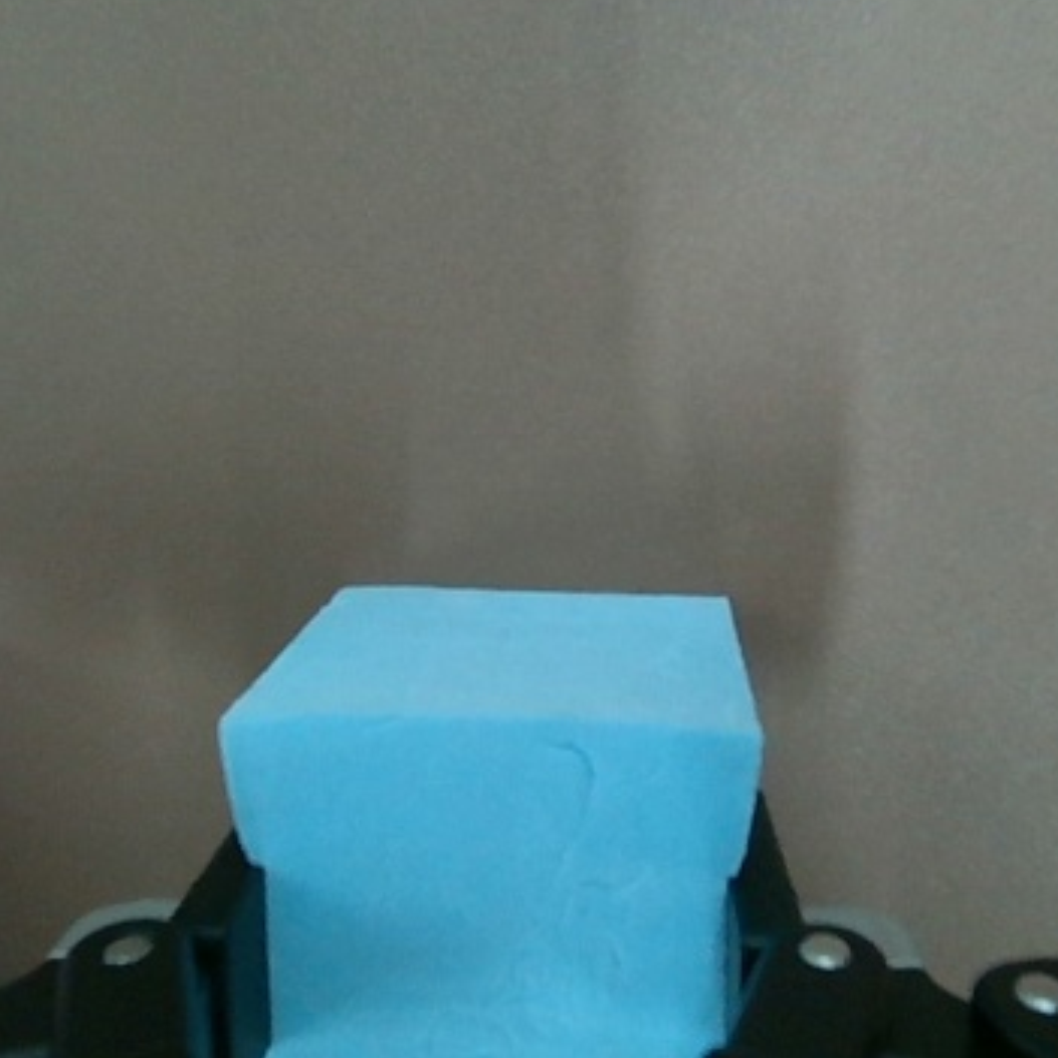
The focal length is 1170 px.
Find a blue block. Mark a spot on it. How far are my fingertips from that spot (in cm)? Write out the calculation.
Where the fingertips would meet: pixel (509, 888), depth ≈ 16.4 cm
Blue block: pixel (489, 782), depth ≈ 12.7 cm
Ahead = object depth − fingertip depth = 12.7 − 16.4 = -3.7 cm
Right of the fingertips ≈ 0.0 cm
Down from the fingertips ≈ -2.6 cm
Total distance = √(ahead² + right² + down²) = √((-3.7)² + 0.0² + (-2.6)²) = 4.5 cm
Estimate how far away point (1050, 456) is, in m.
0.179
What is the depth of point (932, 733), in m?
0.184
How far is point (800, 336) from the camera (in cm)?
17.8
